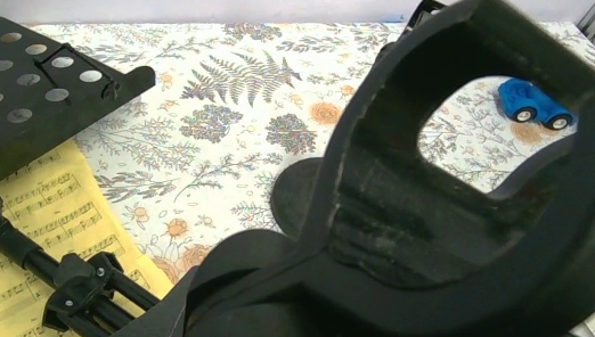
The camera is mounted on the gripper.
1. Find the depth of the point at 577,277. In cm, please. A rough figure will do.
5 cm
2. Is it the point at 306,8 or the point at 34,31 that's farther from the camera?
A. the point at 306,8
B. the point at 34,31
A
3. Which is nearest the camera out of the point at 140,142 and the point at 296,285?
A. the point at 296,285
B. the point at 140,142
A
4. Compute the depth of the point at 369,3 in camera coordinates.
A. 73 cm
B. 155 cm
A
